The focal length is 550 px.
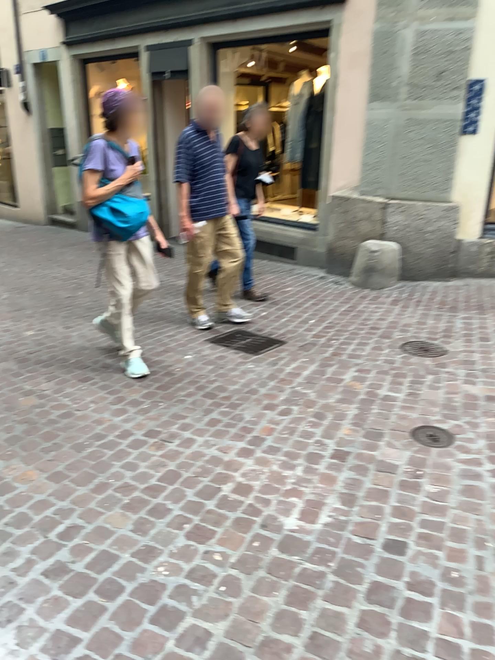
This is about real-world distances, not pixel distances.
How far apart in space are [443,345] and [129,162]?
2.40m

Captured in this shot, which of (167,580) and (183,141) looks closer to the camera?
(167,580)

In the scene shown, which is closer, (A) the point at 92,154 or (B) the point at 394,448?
(B) the point at 394,448

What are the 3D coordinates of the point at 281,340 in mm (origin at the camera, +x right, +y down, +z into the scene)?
(253, 129, 4020)

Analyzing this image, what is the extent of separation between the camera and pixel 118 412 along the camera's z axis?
2977 mm

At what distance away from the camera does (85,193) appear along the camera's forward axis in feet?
10.4

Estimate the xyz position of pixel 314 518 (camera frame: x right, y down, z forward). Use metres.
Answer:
(0.26, 0.75, 2.12)

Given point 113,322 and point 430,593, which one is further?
point 113,322

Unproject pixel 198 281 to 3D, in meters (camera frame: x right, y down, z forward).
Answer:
(-0.37, -0.32, 4.24)

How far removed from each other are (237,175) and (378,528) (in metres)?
3.46

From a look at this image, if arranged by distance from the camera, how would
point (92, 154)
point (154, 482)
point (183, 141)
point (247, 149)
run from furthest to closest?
point (247, 149)
point (183, 141)
point (92, 154)
point (154, 482)

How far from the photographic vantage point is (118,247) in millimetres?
3279

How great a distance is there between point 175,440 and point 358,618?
127 centimetres

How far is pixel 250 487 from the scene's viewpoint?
2.31 metres

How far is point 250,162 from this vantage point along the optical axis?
482cm

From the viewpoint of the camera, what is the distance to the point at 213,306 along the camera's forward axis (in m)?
4.73

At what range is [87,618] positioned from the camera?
166 cm

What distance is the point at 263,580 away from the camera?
1.80 meters

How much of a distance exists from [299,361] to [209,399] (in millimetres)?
791

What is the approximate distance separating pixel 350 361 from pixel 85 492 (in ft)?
6.43

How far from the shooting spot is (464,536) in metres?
1.99

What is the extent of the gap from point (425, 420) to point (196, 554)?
1.46 m

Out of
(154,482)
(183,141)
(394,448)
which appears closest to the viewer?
(154,482)
